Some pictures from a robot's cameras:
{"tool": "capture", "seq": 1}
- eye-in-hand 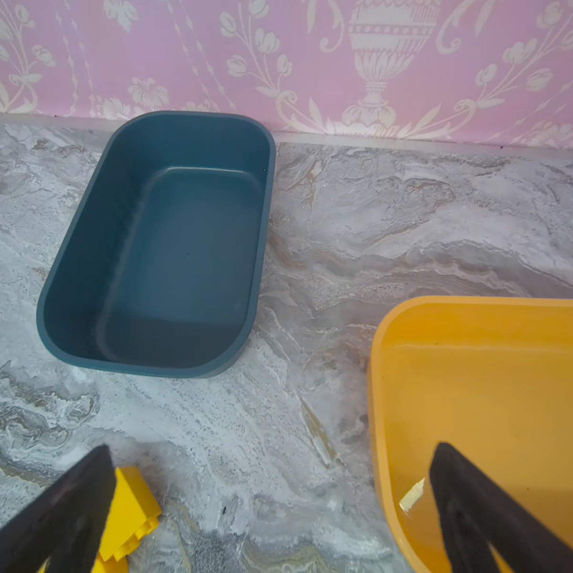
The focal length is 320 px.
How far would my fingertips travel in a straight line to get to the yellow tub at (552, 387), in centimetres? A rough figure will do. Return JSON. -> {"estimate_cm": 29}
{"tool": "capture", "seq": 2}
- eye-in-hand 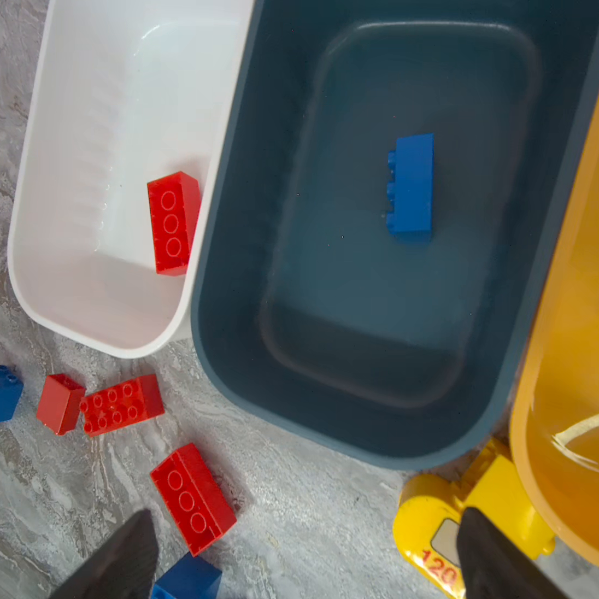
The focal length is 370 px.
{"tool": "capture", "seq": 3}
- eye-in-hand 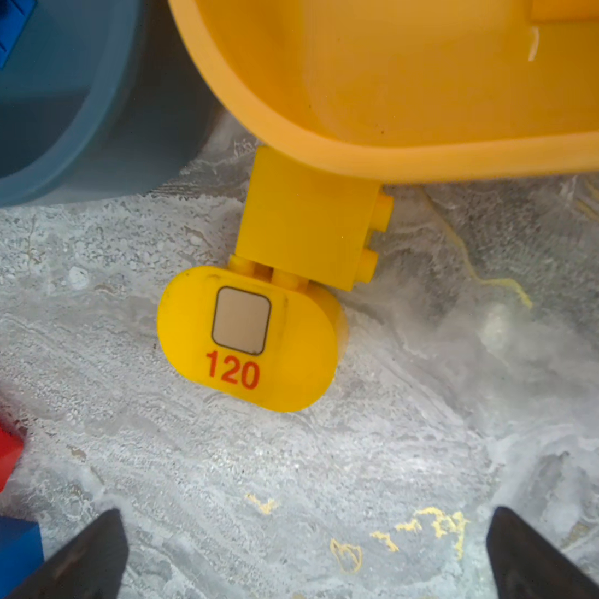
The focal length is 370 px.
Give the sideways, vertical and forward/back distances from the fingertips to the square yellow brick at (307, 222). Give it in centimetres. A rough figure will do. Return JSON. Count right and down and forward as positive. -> {"right_cm": 0, "down_cm": -6, "forward_cm": 5}
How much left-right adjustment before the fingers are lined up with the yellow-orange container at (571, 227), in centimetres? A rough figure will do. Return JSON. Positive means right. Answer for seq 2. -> {"right_cm": 11}
